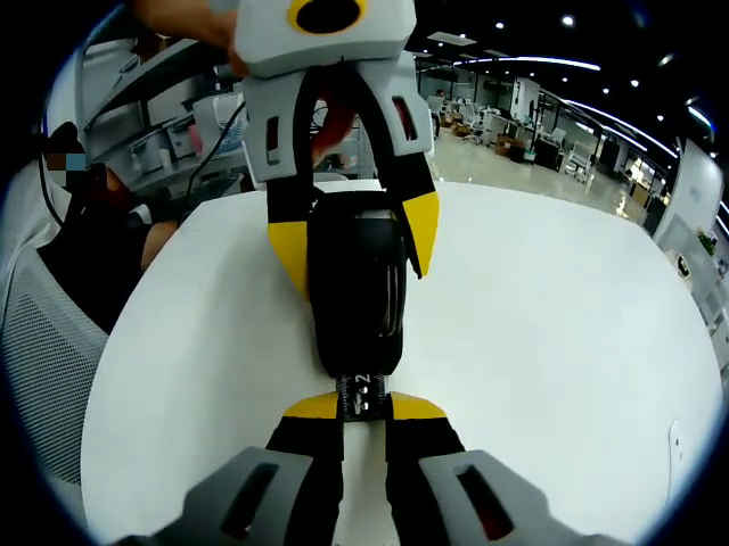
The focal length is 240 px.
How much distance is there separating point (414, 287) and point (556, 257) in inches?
7.56

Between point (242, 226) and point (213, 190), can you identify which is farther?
point (213, 190)

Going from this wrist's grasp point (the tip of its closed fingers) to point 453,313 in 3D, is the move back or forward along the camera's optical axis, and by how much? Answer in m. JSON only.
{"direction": "forward", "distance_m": 0.044}

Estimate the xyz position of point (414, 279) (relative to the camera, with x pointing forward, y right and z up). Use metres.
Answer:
(0.194, 0.036, 0.001)

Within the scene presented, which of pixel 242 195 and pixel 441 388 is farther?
pixel 242 195

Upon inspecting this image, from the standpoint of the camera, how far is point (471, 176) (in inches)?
99.40

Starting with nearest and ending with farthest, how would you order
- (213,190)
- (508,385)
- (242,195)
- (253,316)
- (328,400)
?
(328,400) → (508,385) → (253,316) → (242,195) → (213,190)

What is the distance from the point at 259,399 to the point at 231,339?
0.053 m

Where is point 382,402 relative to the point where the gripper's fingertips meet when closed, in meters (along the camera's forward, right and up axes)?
(-0.014, 0.003, -0.001)

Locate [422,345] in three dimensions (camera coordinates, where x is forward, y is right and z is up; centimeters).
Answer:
(15.1, 3.5, -4.3)

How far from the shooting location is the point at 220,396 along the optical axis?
0.120 m

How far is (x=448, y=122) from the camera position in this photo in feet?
14.081

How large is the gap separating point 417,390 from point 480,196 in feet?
0.989

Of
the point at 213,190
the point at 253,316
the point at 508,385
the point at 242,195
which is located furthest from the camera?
the point at 213,190

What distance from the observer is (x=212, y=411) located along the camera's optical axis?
0.112m

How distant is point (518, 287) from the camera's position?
7.39 inches

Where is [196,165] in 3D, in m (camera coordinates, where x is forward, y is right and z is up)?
(0.683, -0.674, 0.448)

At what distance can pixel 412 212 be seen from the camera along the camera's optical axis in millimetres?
118

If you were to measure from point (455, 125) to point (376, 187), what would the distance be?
5.172m

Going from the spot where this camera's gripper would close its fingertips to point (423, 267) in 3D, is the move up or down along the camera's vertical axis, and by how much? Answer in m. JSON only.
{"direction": "up", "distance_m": 0.068}

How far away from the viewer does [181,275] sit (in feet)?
0.650

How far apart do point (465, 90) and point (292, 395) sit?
20.896 feet

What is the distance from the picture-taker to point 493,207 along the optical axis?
29.4 cm

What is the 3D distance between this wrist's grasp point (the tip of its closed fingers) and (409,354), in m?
0.034

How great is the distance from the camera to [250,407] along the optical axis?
4.62 inches

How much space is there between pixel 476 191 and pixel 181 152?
4.391ft

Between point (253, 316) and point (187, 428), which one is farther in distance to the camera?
point (253, 316)
